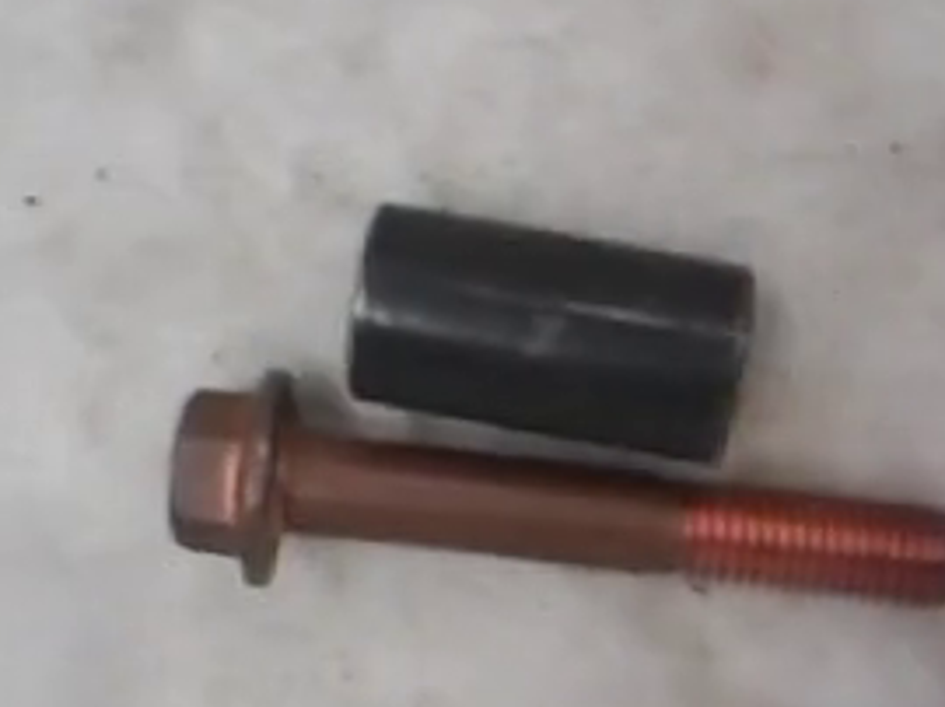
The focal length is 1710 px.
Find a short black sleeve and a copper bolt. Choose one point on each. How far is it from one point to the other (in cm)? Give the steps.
Short black sleeve: at (551, 330), depth ≈ 14.8 cm
Copper bolt: at (572, 512), depth ≈ 15.7 cm
Gap across the image ≈ 1.6 cm
Depth gap = 15.7 − 14.8 = 0.9 cm
Total distance = √(gap across the image² + depth gap²) = √(1.6² + 0.9²) = 1.8 cm
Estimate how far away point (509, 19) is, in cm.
15.0
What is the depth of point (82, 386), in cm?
16.8
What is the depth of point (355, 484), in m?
0.157
